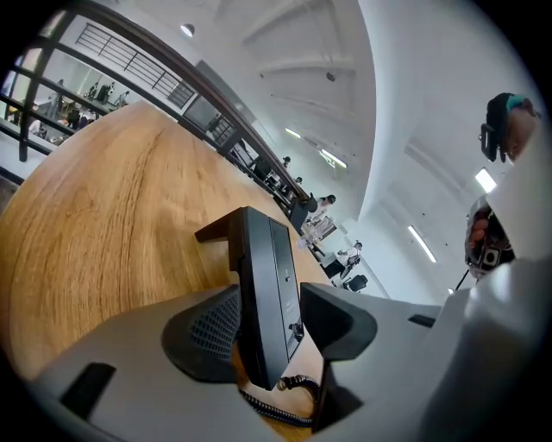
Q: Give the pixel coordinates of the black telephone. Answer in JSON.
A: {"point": [263, 259]}
